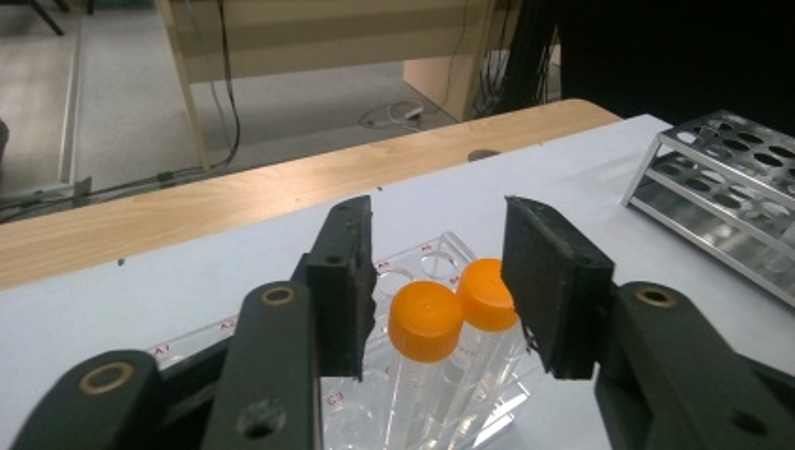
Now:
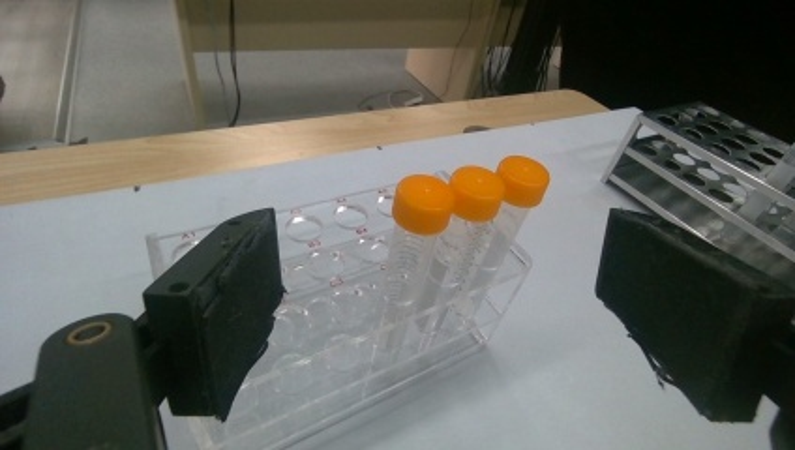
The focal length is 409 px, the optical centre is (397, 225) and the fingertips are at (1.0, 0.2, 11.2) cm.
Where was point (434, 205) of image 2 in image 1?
[436, 329]
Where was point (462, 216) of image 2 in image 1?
[475, 325]
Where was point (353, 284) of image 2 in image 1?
[356, 401]
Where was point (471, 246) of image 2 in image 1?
[490, 355]
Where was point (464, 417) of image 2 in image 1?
out of view
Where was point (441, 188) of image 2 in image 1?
[446, 300]
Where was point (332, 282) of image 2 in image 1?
[331, 399]
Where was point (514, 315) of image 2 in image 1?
[542, 391]
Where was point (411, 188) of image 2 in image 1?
[409, 304]
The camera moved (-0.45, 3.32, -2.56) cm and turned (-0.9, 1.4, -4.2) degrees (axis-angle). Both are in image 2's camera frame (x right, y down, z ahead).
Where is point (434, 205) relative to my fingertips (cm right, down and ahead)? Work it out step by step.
In image 1: (436, 329)
Lens distortion: small
Corrected for the turn = (436, 329) rotated by (0.9, -1.4, 4.2) degrees = (418, 324)
Disparity in y = 324 - 205 = 119 px
Pixels from centre = 324 - 225 = 99 px
Depth = (focal length * move down - pixels from centre * move ahead) / disparity = (409 * 3.32 - 99 * (-2.56)) / 119 = (1357.88 - (-253.44)) / 119 = 1611.32 / 119 = 13.5 cm
Right of the camera = (x - centre x) * depth / focal length = (434 - 397) * 13.5 / 409 = 1.2 cm
Down from the camera = (y - centre y) * depth / focal length = (205 - 225) * 13.5 / 409 = -0.7 cm
Offset = (right, down, depth) - fingertips = (1.2, -0.7, 13.5) - (1.0, 0.2, 11.2) = (0.2, -0.9, 2.3) cm
Is that point where the fingertips would close? no
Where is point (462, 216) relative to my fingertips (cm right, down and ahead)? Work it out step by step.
In image 1: (475, 325)
Lens distortion: small
Corrected for the turn = (475, 325) rotated by (0.9, -1.4, 4.2) degrees = (457, 323)
Disparity in y = 323 - 216 = 107 px
Pixels from centre = 323 - 225 = 98 px
Depth = (focal length * move down - pixels from centre * move ahead) / disparity = (409 * 3.32 - 98 * (-2.56)) / 107 = (1357.88 - (-250.88)) / 107 = 1608.76 / 107 = 15.0 cm
Right of the camera = (x - centre x) * depth / focal length = (462 - 397) * 15.0 / 409 = 2.4 cm
Down from the camera = (y - centre y) * depth / focal length = (216 - 225) * 15.0 / 409 = -0.3 cm
Offset = (right, down, depth) - fingertips = (2.4, -0.3, 15.0) - (1.0, 0.2, 11.2) = (1.4, -0.5, 3.8) cm
Is that point where the fingertips would close? no
